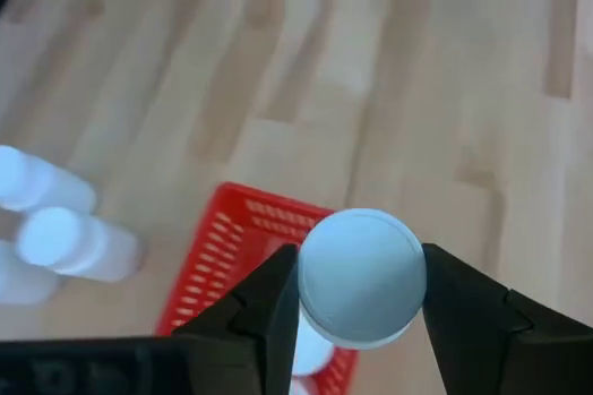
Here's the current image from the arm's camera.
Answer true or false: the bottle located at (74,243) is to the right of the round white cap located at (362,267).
False.
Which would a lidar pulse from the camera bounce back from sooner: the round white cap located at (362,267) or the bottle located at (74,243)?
The round white cap.
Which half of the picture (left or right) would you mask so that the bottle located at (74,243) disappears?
Left.
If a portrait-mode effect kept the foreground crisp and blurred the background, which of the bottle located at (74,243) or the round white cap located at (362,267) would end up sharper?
The round white cap.
